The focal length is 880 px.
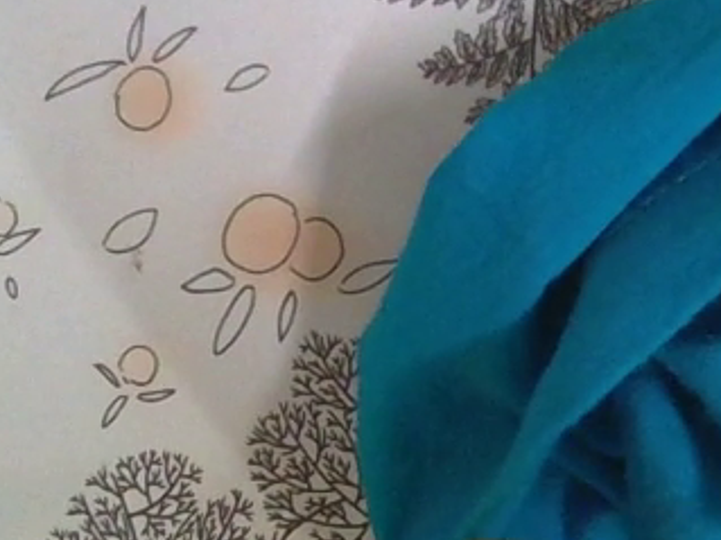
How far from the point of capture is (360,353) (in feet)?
0.33

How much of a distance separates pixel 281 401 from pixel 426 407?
26 mm

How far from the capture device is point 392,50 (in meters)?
0.11

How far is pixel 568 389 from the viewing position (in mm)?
86

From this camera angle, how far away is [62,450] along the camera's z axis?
0.12m

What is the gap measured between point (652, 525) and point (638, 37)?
1.99 inches

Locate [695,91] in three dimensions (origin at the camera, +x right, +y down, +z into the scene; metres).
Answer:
(0.033, -0.017, 0.086)

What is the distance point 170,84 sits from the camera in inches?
4.60

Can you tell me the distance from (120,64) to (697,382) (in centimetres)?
8.2

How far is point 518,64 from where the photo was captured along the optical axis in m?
0.11

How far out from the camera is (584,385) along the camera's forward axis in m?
0.09

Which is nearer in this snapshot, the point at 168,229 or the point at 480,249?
the point at 480,249

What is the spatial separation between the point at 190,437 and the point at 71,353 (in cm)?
2.0

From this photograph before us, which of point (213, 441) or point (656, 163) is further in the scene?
point (213, 441)

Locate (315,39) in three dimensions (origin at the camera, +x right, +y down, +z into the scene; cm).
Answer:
(-0.6, -3.0, 11.4)

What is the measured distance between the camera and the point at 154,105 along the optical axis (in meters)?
0.12

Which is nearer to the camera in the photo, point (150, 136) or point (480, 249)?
point (480, 249)

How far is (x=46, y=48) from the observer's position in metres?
0.12

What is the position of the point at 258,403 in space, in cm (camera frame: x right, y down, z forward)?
(-1.4, 1.8, 11.7)

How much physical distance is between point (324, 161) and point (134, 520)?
0.181 feet

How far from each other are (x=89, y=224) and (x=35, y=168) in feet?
0.04
